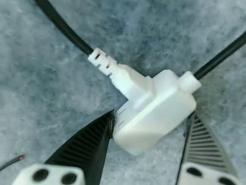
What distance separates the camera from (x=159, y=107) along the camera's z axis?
103mm

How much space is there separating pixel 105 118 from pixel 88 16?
66 mm

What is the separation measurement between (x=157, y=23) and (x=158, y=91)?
4.1cm

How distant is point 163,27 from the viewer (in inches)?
4.23

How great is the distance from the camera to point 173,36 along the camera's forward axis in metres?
0.11

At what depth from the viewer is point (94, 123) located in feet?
0.37

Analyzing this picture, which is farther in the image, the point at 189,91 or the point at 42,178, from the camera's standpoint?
the point at 189,91

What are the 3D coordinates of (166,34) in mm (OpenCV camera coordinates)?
(27, -36, 109)

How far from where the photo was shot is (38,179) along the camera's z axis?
73 millimetres

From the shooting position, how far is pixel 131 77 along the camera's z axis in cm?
10.1

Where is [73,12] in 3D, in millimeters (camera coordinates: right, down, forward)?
(-28, -46, 100)

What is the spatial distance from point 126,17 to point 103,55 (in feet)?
0.09

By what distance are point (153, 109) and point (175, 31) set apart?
5.0cm

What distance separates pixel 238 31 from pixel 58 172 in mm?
130

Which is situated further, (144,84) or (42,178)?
(144,84)

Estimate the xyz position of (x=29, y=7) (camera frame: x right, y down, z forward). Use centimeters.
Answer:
(-5.3, -4.8, 9.8)

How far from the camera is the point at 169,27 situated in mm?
108

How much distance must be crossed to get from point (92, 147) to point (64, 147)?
0.048 ft

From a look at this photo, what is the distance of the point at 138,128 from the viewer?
10.9 cm

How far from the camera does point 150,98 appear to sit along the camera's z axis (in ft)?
0.34
